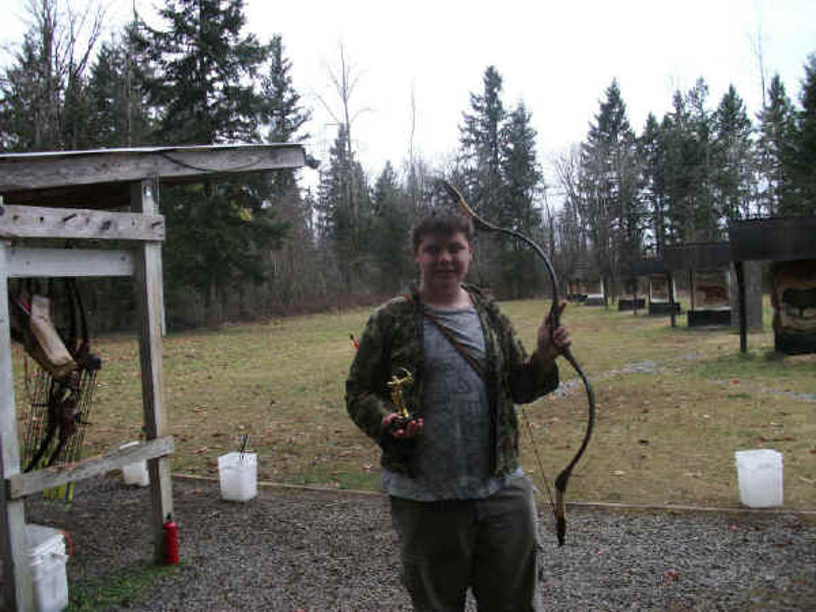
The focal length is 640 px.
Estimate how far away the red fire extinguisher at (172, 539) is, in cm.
403.5
